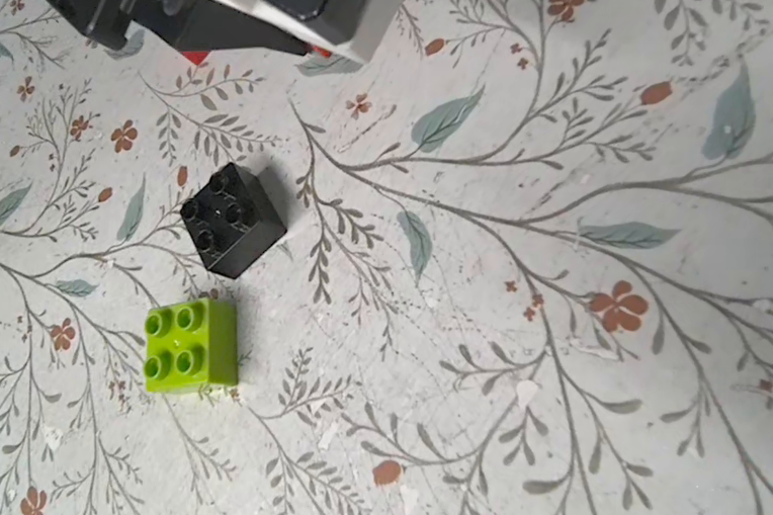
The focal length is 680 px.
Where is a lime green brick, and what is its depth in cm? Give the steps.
Pixel: (190, 333)
Edge pixels: (146, 347), (236, 344)
Apparent span = √((236 − 146)² + (347 − 344)²) = 90 px
True span ≈ 3.7 cm
Distance from the camera = focal length × true span ÷ apparent span = 680 × 3.7 ÷ 90 = 28.0 cm
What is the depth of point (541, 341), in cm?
22.7
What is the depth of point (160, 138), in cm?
33.5
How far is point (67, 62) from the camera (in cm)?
38.5
